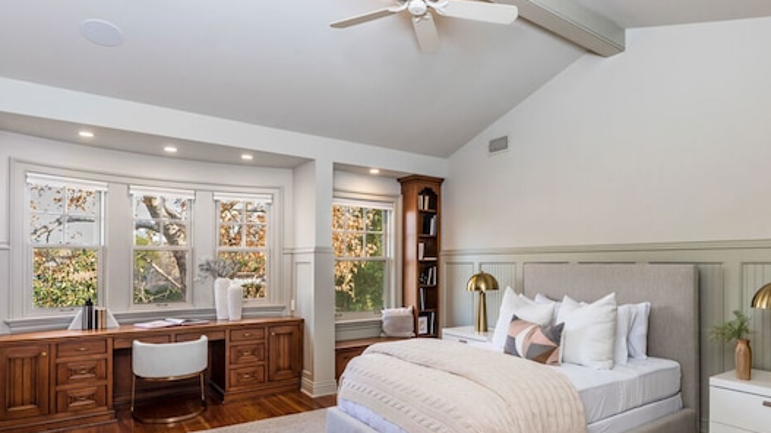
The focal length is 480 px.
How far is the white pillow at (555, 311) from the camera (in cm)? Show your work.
Edge pixels: (536, 294), (557, 320)
Actual span ≈ 30.9 cm
Apparent span = sqrt((557 - 536)^2 + (320 - 294)^2) = 33 px
Distance from the camera = focal length * actual span / apparent span = 480 * 30.9 / 33 = 449.5 cm
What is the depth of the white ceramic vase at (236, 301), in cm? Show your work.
Edge pixels: (234, 281), (234, 321)
Actual span ≈ 41.4 cm
Apparent span = 321 - 281 = 40 px
Distance from the camera = focal length * actual span / apparent span = 480 * 41.4 / 40 = 496.8 cm
